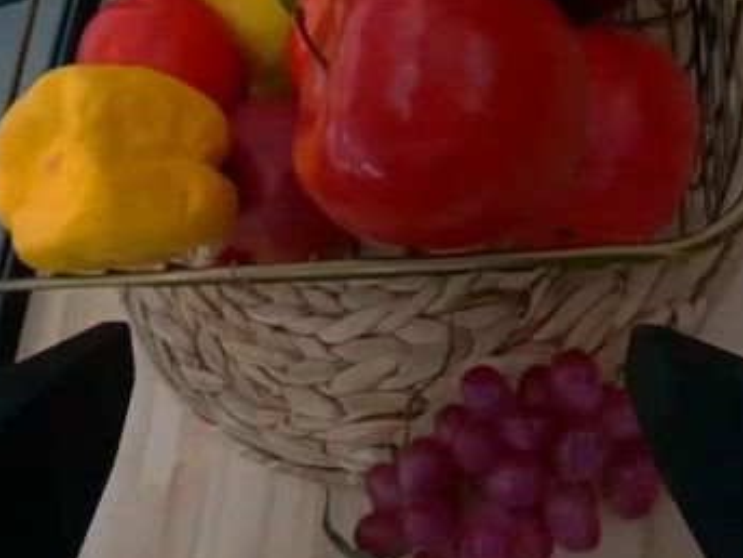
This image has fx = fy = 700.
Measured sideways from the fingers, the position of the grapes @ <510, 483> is 5 centimeters to the right.
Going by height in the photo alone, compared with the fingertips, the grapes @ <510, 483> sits lower.
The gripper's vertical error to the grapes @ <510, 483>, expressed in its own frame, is 10 centimeters down.
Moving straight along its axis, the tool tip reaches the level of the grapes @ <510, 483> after 9 centimeters.
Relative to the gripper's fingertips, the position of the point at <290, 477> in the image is lower.
